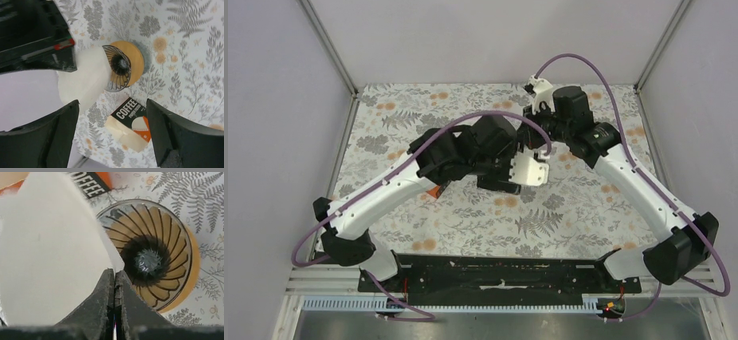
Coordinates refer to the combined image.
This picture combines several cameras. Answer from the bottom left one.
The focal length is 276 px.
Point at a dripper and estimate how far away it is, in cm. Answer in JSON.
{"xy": [165, 232], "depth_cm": 28.1}
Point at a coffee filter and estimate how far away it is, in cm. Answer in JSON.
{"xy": [45, 251], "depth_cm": 18.0}
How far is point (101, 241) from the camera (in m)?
0.160
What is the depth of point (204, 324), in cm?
38.0
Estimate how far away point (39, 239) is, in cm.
18.0
